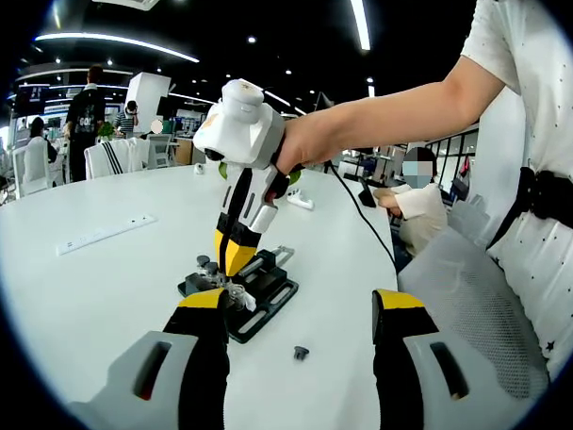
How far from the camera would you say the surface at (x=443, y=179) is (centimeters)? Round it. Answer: I'd say 384 centimeters.
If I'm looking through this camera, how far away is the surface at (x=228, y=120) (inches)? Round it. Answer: About 6 inches.
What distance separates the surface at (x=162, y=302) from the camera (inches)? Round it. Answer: Somewhere near 9 inches.
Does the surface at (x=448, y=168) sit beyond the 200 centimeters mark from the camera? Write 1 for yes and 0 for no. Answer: 1
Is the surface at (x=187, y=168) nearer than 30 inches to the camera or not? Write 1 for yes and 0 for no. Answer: 0
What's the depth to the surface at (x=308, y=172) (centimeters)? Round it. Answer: 173 centimeters.
